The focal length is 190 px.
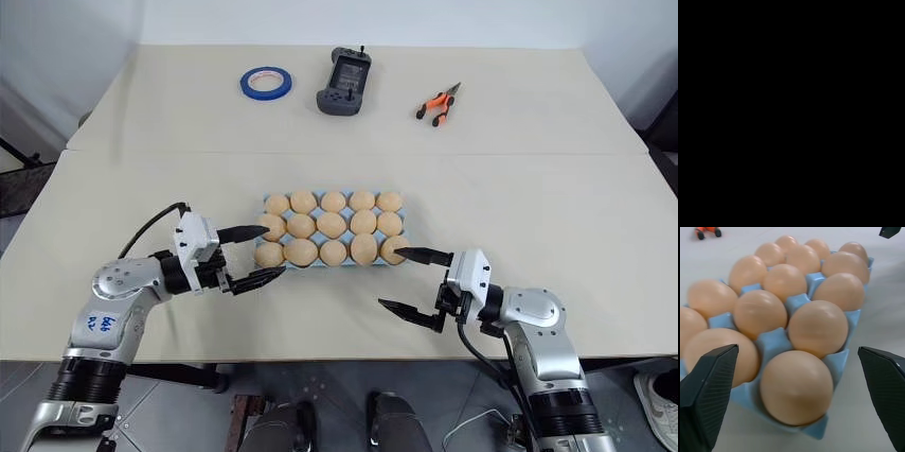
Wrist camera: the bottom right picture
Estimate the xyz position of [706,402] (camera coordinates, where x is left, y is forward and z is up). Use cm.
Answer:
(2.9, 6.1, -2.1)

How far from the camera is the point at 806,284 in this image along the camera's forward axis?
0.176 metres

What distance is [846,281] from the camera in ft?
0.511

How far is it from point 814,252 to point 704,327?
5.70 inches

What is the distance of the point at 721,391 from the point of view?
0.075 metres

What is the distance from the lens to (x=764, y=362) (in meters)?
0.122

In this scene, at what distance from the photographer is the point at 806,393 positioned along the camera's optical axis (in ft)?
0.307

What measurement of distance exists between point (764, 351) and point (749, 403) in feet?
0.117

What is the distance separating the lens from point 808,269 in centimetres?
19.6

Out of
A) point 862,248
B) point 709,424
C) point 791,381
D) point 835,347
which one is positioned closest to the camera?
point 709,424

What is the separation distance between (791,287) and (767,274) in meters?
0.026

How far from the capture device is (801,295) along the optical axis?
16.1 centimetres

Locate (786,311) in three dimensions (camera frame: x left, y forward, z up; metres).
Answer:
(0.005, 0.158, 0.024)

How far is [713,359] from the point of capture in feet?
0.235

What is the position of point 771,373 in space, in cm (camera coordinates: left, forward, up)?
(1.1, 10.2, -1.9)

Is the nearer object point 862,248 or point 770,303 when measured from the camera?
point 770,303

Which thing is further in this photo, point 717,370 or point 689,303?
point 689,303

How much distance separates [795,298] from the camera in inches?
6.24

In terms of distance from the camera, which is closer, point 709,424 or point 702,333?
point 709,424

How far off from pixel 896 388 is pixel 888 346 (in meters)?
0.109

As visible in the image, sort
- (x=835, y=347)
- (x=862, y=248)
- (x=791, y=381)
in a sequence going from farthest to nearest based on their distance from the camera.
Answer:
(x=862, y=248) → (x=835, y=347) → (x=791, y=381)

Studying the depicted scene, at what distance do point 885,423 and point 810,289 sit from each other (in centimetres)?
13.6

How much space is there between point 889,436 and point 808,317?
0.258 feet
